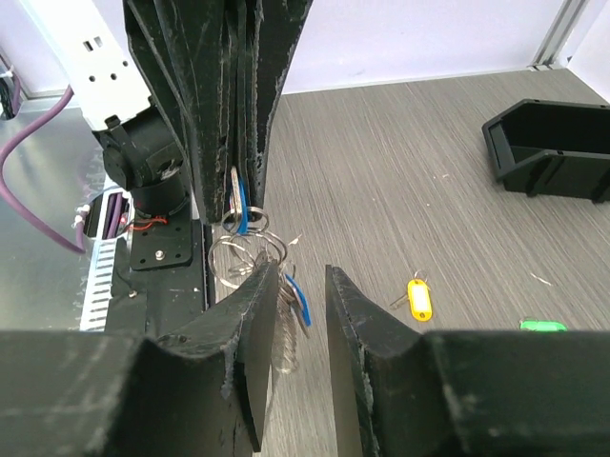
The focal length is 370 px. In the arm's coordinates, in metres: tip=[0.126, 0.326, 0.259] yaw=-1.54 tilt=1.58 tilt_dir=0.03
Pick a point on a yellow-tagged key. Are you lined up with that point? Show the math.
Yellow-tagged key: pixel (417, 290)
Where the gripper would land if lowered straight down: (298, 421)
Error right in the image ≈ 0.129 m
Error up in the image ≈ 0.131 m
Image right, in the arm's axes = (cos(yaw), sin(yaw)) = (cos(-1.54), sin(-1.54)) = (0.031, -1.000)
Image up, in the arm's axes = (-sin(yaw), cos(yaw)) = (1.000, 0.031)
Move = error right × image right + error up × image up = 0.129 × (0.031, -1.000) + 0.131 × (1.000, 0.031) = (0.135, -0.125) m
New position = tip + move = (0.126, 0.326) + (0.135, -0.125) = (0.261, 0.201) m
Length of the move = √(0.135² + (-0.125)²) = 0.184 m
Lined up (within 0.02 m)? 0.184 ≥ 0.02, so no
